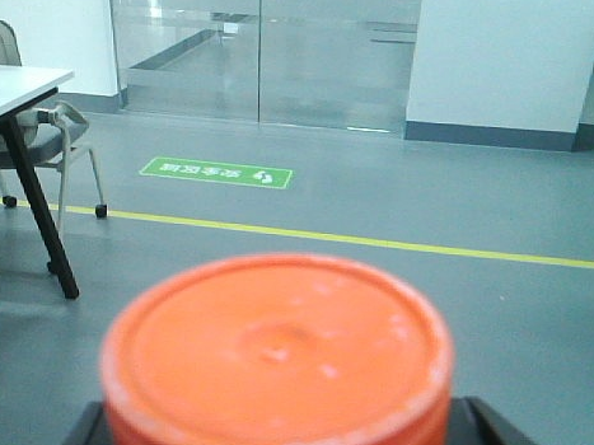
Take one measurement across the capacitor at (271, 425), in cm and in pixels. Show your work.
Physical size ≈ 4.0 cm
Endpoints: (108, 425), (447, 425)
Size in the image = 447 − 108 = 339 px
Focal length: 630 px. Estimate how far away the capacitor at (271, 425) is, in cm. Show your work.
Distance = focal length × physical size ÷ size in the image = 630 × 4.0 ÷ 339 = 7.4 cm
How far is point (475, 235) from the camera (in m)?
2.654
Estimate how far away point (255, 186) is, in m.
3.115
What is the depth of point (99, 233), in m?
2.586
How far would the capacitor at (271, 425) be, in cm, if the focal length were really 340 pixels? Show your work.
Distance = focal length × physical size ÷ size in the image = 340 × 4.0 ÷ 339 = 4.0 cm
